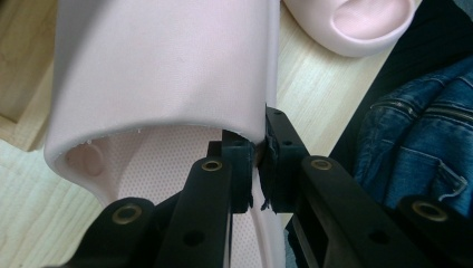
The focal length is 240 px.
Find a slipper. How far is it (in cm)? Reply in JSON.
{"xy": [357, 27], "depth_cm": 23.6}
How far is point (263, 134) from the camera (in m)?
0.102
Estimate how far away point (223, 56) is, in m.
0.095
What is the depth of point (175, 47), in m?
0.091
